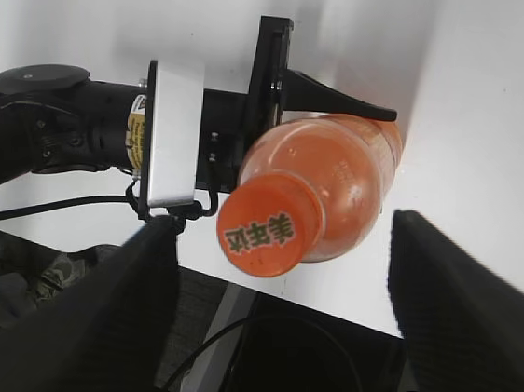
> Ignoring left-right and up-down, how far ahead of the fingers along the approach axis is the label located at (136, 119)?
[A] 16.7 centimetres [B] 36.0 centimetres
[A] 16.7 centimetres
> Fingers closer to the orange cap located at (271, 220) or the bottle located at (317, 177)?
[A] the orange cap [B] the bottle
[A] the orange cap
> Compute the lateral displacement of the label located at (136, 119) from the center of the fingertips.
[A] left 8.8 centimetres [B] right 8.8 centimetres
[A] left 8.8 centimetres
